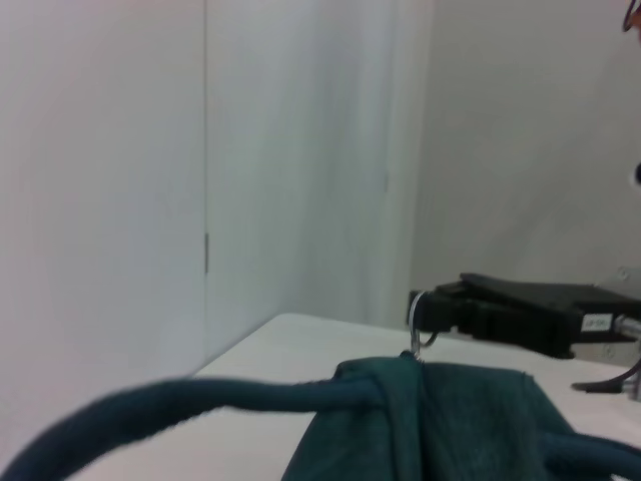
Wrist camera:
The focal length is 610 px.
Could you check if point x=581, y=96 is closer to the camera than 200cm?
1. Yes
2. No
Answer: 1.
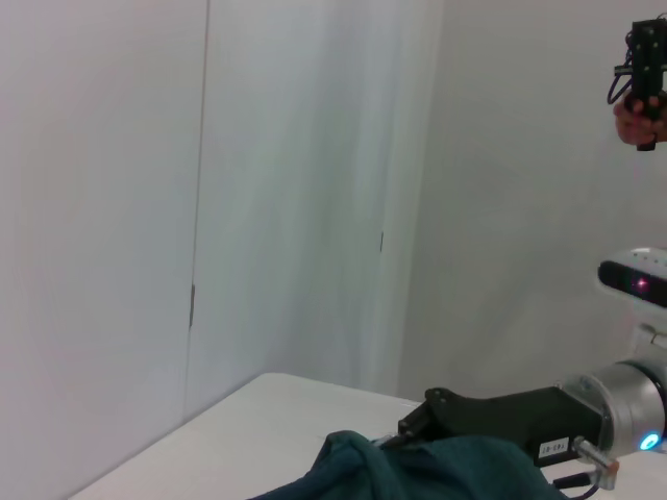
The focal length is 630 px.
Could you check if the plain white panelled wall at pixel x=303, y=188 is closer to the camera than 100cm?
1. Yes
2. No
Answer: 1.
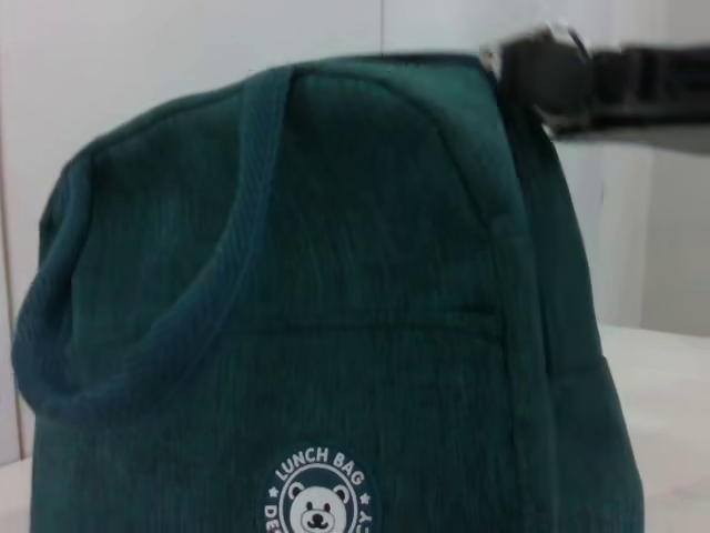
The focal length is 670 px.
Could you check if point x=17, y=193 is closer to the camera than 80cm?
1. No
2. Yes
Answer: 2.
